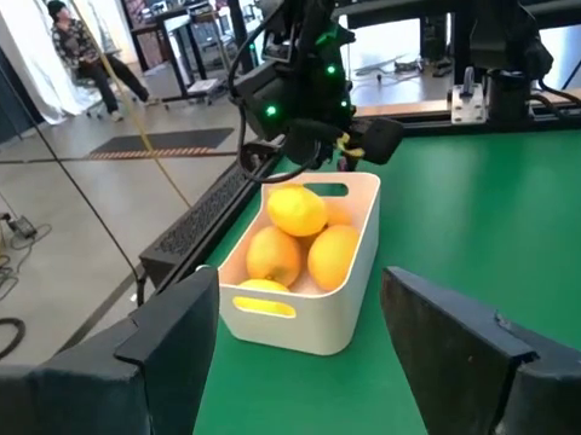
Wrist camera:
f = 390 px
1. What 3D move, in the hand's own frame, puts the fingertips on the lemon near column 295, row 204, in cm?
right by 1.7, down by 6.4, forward by 28.0
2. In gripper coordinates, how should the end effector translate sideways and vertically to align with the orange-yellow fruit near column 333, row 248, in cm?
right by 5.1, down by 9.8
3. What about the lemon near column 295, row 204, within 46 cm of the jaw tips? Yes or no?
Yes.
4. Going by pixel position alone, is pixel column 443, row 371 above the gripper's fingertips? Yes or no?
No.
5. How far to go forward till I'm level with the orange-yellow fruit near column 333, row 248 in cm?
24.9
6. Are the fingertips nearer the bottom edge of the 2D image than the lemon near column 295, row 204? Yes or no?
Yes.
